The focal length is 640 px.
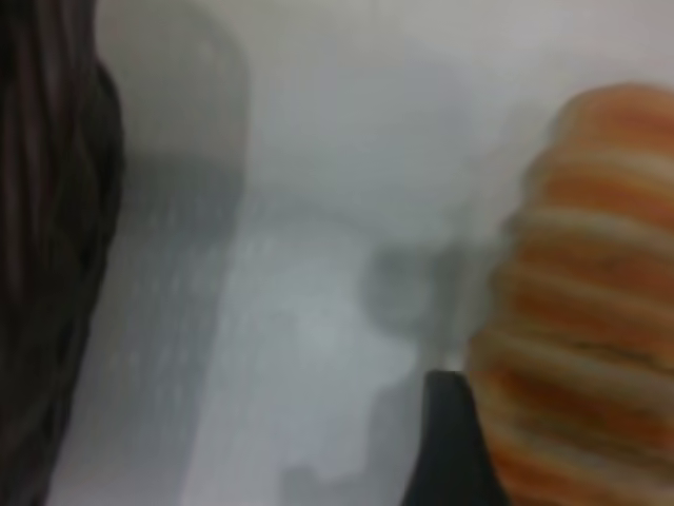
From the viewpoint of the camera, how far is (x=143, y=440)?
0.583ft

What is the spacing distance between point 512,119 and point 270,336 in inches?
3.68

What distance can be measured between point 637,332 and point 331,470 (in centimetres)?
8.6

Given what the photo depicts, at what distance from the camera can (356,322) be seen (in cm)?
18.0

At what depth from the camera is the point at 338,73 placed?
19.1 centimetres

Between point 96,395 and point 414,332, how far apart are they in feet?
0.30

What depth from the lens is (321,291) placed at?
0.18 metres

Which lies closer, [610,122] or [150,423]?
[610,122]

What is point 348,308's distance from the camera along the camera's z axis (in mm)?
180

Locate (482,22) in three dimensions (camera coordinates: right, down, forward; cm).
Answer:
(4.5, -7.0, 19.1)

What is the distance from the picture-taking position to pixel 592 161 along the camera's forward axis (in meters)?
0.15

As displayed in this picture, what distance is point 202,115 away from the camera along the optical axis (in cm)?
19.1

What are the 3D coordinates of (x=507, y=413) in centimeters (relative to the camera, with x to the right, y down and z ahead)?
(3.8, 3.4, 13.9)

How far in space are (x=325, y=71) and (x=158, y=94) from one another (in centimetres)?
5.0

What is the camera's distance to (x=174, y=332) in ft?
0.60

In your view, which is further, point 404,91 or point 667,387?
point 404,91

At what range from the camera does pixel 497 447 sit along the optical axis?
0.14 metres

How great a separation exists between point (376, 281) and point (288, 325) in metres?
0.03

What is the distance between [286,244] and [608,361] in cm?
9.0

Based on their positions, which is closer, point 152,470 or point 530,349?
point 530,349

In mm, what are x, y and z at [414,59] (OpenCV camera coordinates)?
(25, -59, 190)
